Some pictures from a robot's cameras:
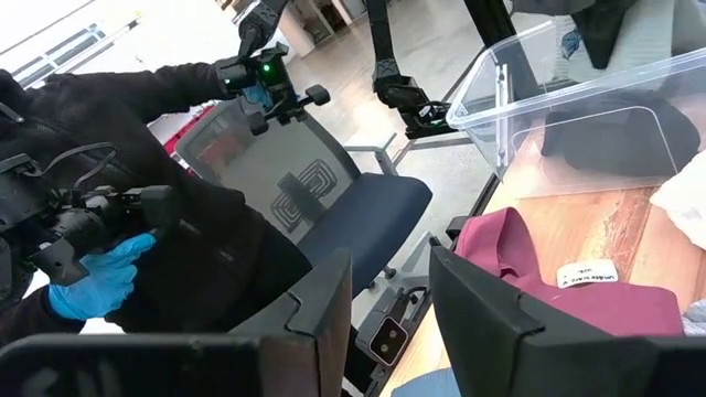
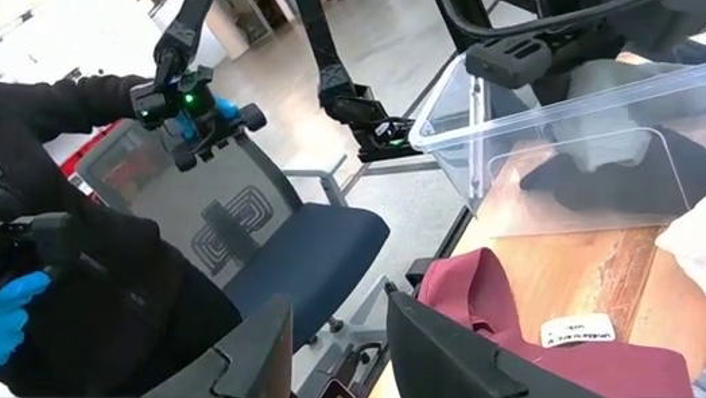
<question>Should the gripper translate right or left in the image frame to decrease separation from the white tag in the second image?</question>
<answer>right</answer>
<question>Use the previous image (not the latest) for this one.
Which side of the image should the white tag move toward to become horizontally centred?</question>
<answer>left</answer>
